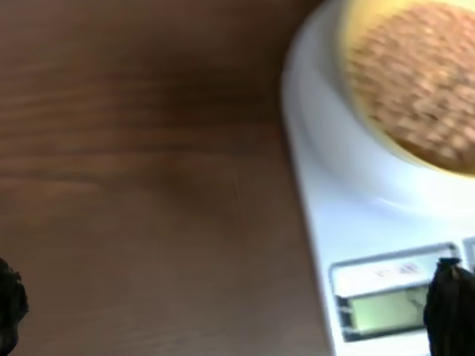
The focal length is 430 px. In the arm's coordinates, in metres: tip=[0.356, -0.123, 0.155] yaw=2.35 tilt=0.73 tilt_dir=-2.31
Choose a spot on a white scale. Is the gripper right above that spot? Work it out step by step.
White scale: pixel (394, 219)
Where the gripper would land: (240, 272)
Gap right in the image ≈ 0.083 m
Gap up in the image ≈ 0.030 m
Image right, in the arm's axes = (cos(yaw), sin(yaw)) = (cos(2.35), sin(2.35)) = (-0.703, 0.711)
Image up, in the arm's axes = (-sin(yaw), cos(yaw)) = (-0.711, -0.703)
Move = gap right × image right + gap up × image up = 0.083 × (-0.703, 0.711) + 0.030 × (-0.711, -0.703) = (-0.080, 0.038) m
New position = tip + move = (0.356, -0.123) + (-0.080, 0.038) = (0.276, -0.085) m
Distance to move = √((-0.080)² + 0.038²) = 0.089 m
Lined up (within 0.02 m)? 0.089 ≥ 0.02, so no
